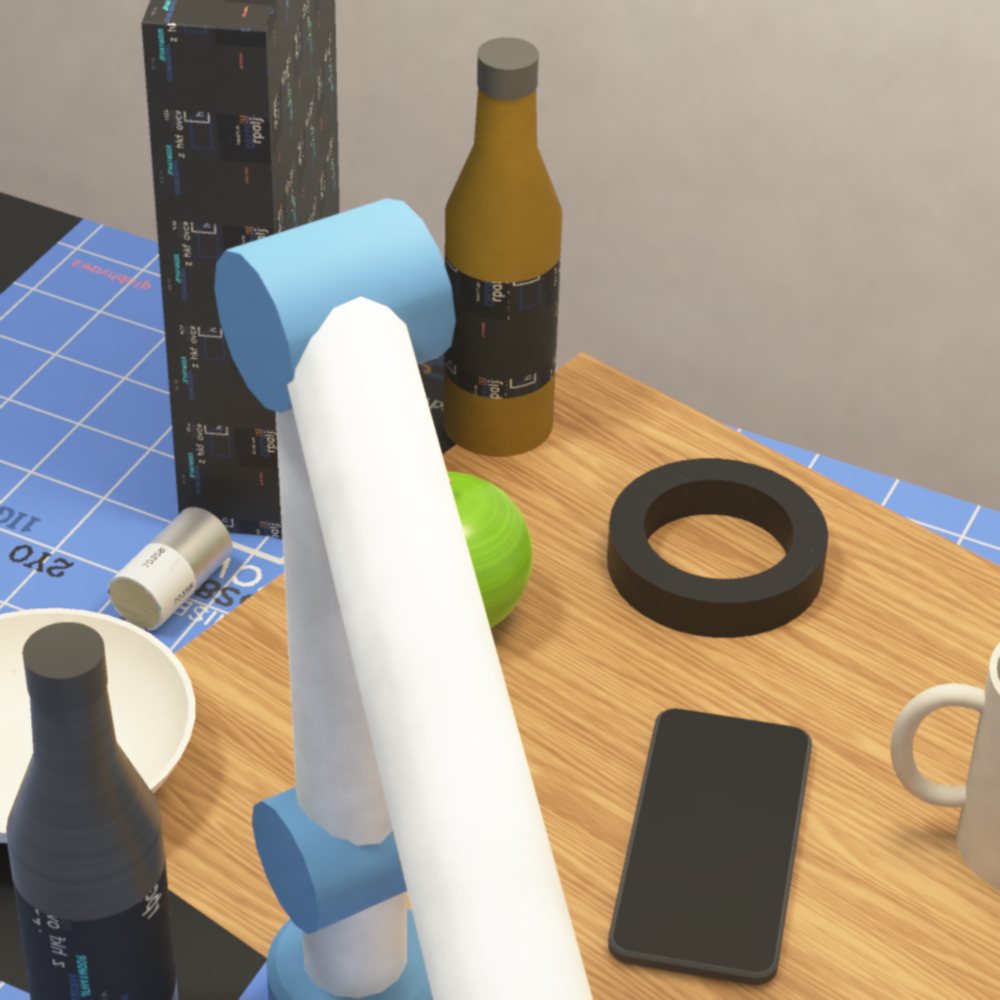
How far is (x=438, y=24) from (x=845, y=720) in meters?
0.696

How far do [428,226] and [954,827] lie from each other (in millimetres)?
800

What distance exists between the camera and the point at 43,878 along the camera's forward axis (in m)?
1.013

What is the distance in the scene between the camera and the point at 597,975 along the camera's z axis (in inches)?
45.51

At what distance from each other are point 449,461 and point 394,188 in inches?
20.35

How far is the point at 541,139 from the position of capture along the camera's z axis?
1.805m

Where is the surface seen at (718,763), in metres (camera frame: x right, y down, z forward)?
(0.102, 0.123, 1.242)

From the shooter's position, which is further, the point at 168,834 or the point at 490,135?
the point at 490,135

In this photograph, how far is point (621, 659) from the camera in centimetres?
130.6

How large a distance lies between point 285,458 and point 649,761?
1.223ft

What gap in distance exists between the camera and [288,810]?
1041 millimetres

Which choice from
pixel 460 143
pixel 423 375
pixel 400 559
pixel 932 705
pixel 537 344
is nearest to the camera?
pixel 400 559

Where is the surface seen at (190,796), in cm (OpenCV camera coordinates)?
(-14.3, 13.7, 123.1)

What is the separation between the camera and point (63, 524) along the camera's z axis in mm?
1373

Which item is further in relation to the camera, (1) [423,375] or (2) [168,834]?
(1) [423,375]

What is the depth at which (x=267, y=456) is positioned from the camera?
4.375 ft

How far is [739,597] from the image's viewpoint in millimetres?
1306

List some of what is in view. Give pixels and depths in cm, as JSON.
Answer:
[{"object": "box", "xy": [226, 192], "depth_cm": 123.1}]
